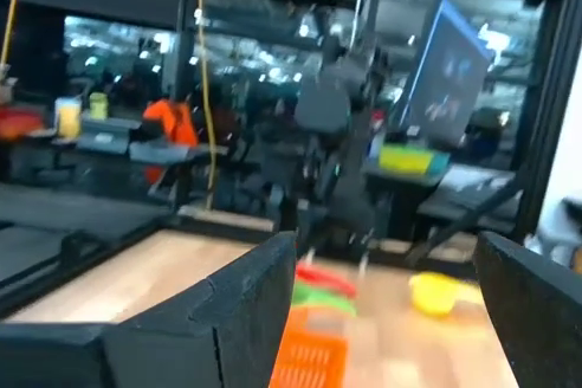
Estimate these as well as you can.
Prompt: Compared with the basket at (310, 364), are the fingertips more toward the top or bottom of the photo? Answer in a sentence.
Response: The fingertips are closer to the top edge than the basket at (310, 364).

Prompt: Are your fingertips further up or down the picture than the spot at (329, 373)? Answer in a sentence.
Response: In the picture, the fingertips appear further up.

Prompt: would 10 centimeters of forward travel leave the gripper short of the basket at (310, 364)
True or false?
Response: True.

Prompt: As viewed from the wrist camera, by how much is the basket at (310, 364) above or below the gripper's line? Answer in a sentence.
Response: I'd say 26.1 centimeters down.

